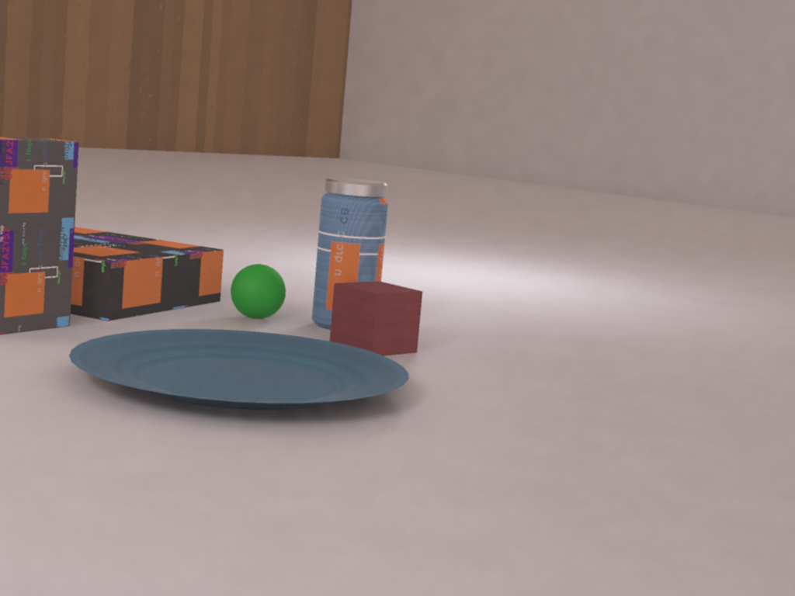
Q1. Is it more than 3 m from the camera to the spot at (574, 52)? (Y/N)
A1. Y.

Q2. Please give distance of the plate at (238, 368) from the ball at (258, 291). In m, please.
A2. About 0.24 m.

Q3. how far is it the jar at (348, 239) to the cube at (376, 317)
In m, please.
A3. About 0.13 m.

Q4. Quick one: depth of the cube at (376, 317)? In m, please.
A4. About 1.14 m.

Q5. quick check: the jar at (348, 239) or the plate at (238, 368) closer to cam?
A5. The plate.

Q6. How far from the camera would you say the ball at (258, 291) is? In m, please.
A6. About 1.26 m.

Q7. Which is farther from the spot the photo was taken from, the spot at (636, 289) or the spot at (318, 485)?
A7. The spot at (636, 289).

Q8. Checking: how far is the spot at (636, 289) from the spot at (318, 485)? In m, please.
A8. About 1.13 m.

